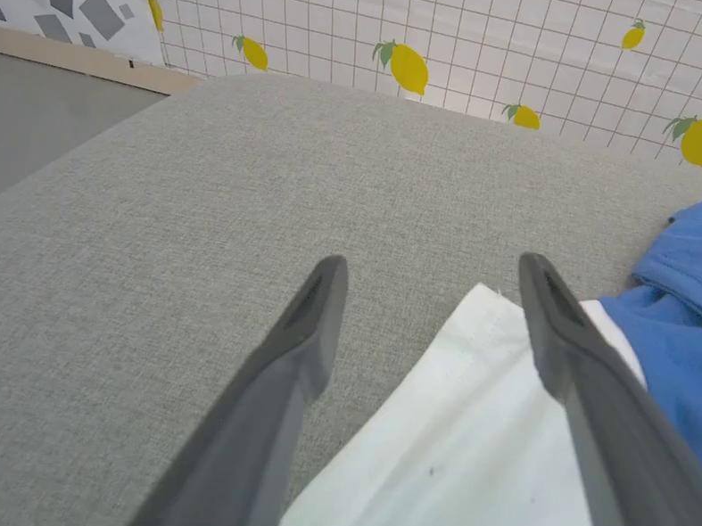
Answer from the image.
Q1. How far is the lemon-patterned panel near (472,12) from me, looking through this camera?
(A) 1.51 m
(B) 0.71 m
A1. B

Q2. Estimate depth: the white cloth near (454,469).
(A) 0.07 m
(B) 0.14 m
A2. B

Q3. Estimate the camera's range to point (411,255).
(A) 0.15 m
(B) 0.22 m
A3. B

